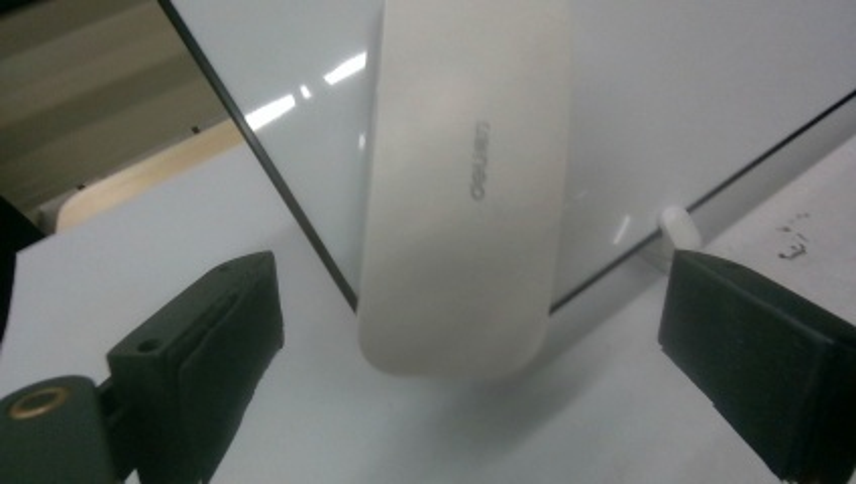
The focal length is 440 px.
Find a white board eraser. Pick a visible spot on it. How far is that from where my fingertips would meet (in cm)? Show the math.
Where the fingertips would meet: pixel (465, 271), depth ≈ 11.4 cm
White board eraser: pixel (471, 128), depth ≈ 13.2 cm
Ahead = object depth − fingertip depth = 13.2 − 11.4 = 1.8 cm
Right of the fingertips ≈ 0.3 cm
Down from the fingertips ≈ -4.2 cm
Straight-line distance = √(ahead² + right² + down²) = √(1.8² + 0.3² + (-4.2)²) = 4.6 cm
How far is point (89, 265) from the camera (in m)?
0.297
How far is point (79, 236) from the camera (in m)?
0.319
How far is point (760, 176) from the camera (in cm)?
22.3
